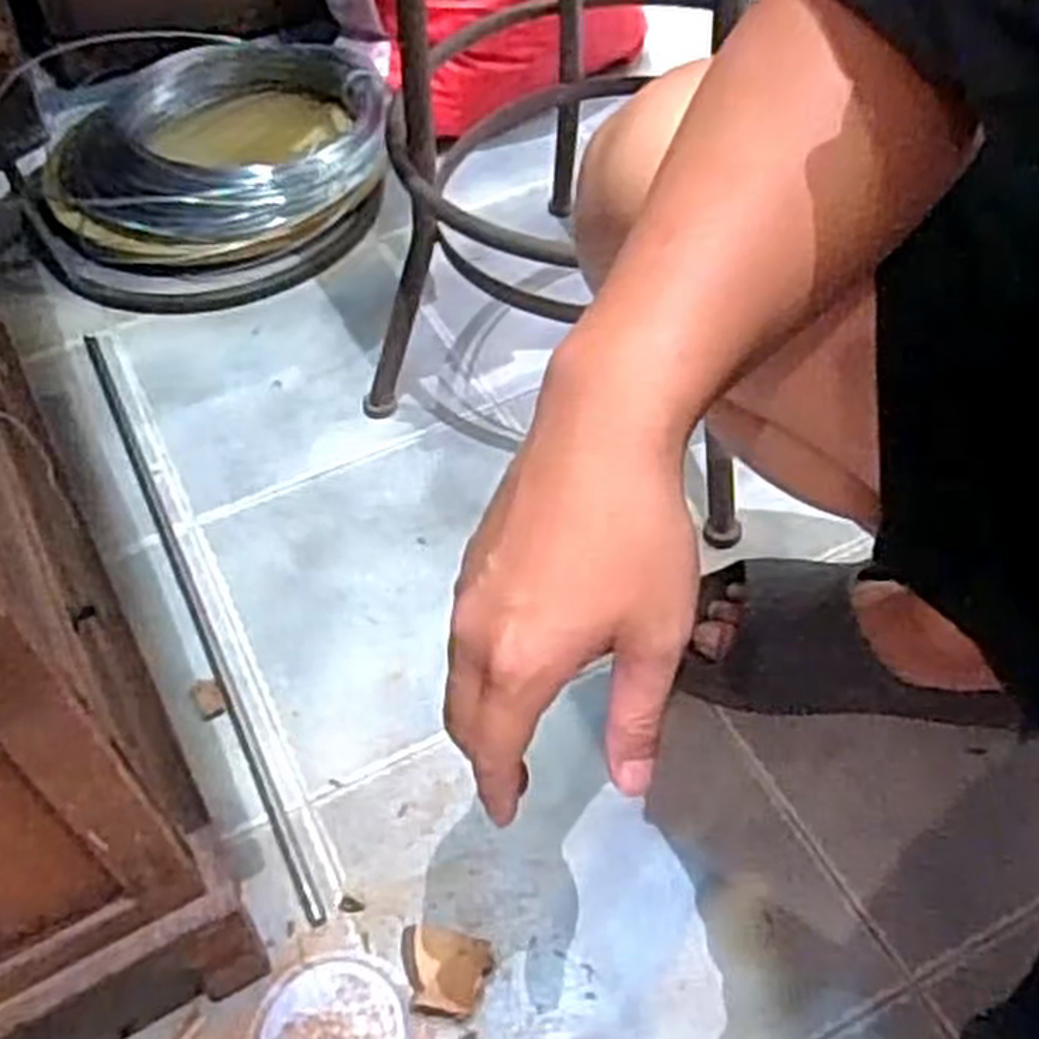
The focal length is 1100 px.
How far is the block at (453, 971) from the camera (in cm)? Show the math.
Endpoints: (447, 928), (447, 1017)
True size: about 5.6 cm
Size in the image = 1017 - 928 = 89 px
Depth = focal length * true size / size in the image = 1100 * 5.6 / 89 = 69.2 cm
